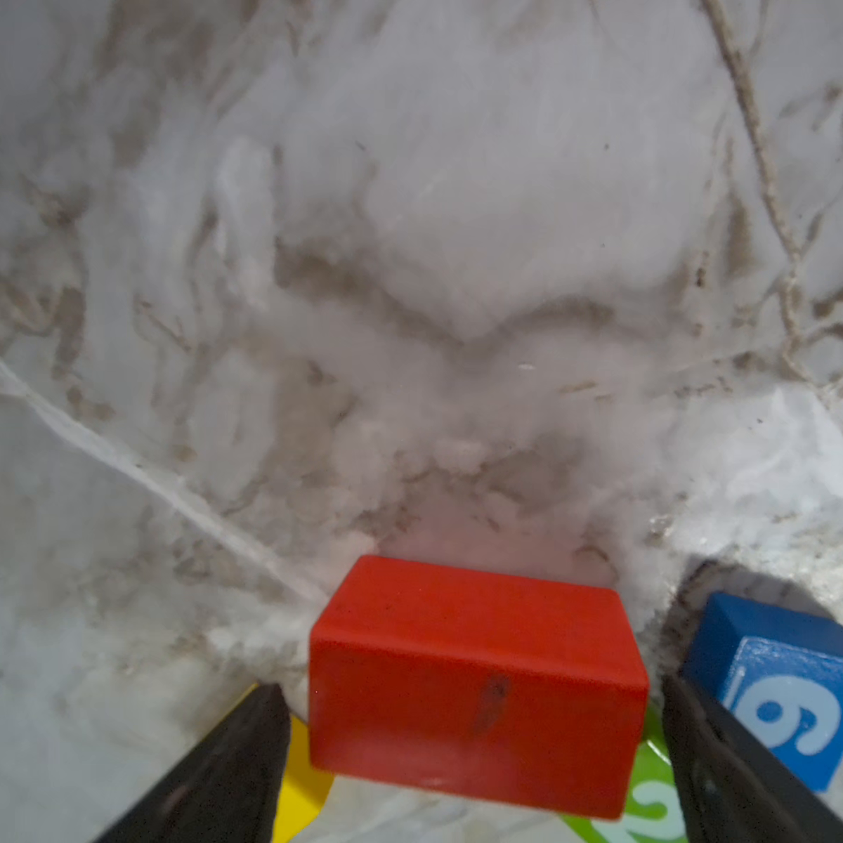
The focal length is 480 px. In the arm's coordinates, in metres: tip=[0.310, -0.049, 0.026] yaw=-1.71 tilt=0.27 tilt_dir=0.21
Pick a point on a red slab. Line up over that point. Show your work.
Red slab: at (475, 678)
Going straight down, the gripper lands at: (474, 719)
Offset right in the picture ≈ 0.001 m
Offset up in the picture ≈ 0.013 m
Picture right, in the arm's axes = (cos(yaw), sin(yaw)) = (cos(-1.71), sin(-1.71)) = (-0.139, -0.990)
Picture up, in the arm's axes = (-sin(yaw), cos(yaw)) = (0.990, -0.139)
Move = offset right × picture right + offset up × picture up = 0.001 × (-0.139, -0.990) + 0.013 × (0.990, -0.139) = (0.013, -0.003) m
Target = tip + move = (0.310, -0.049) + (0.013, -0.003) = (0.323, -0.052) m
Length of the move = √(0.013² + (-0.003)²) = 0.013 m
Already lined up (within 0.02 m)? 0.013 < 0.02, so yes
